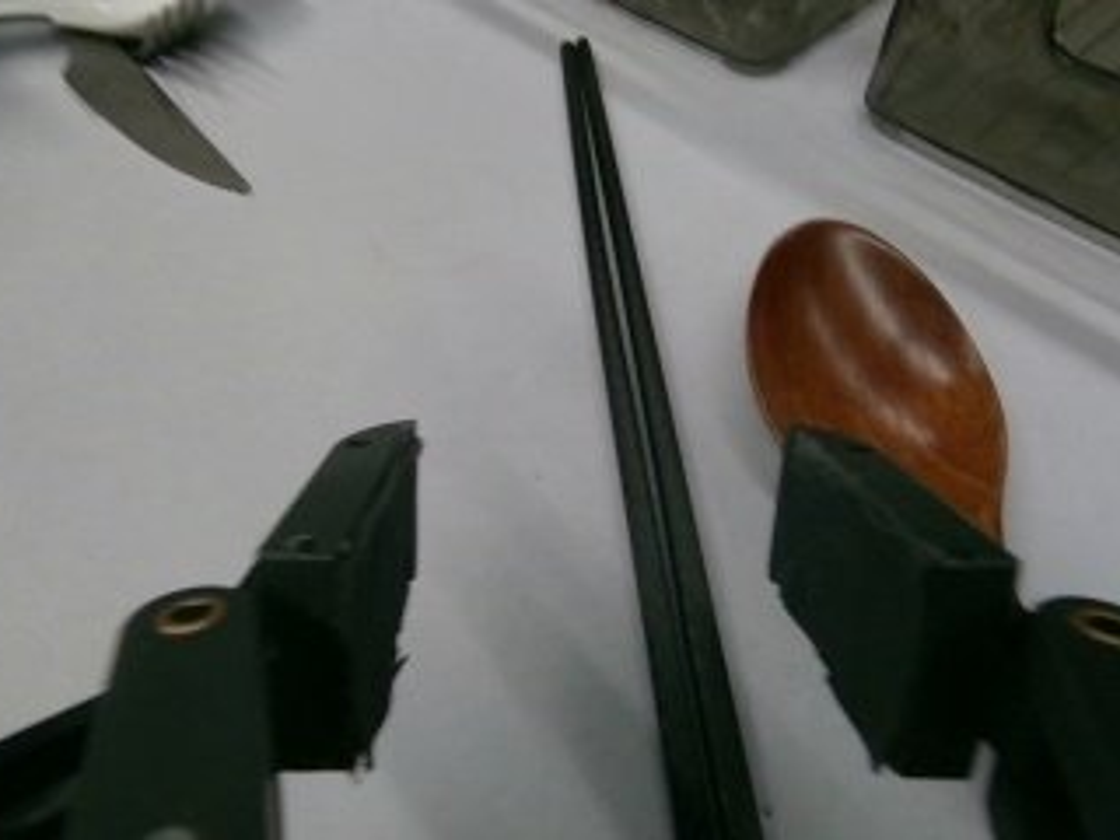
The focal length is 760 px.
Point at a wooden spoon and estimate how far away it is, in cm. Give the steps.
Position in the image: (873, 344)
Endpoints: (749, 296), (1004, 420)
Span in the image = √((1004 − 749)² + (420 − 296)²) = 284 px
Real span ≈ 4.9 cm
Distance = focal length × real span / span in the image = 760 × 4.9 / 284 = 13.1 cm
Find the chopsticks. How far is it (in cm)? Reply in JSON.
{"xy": [635, 404], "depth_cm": 15.3}
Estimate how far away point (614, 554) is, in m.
0.138
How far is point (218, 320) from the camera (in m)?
0.180
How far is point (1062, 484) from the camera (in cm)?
13.5
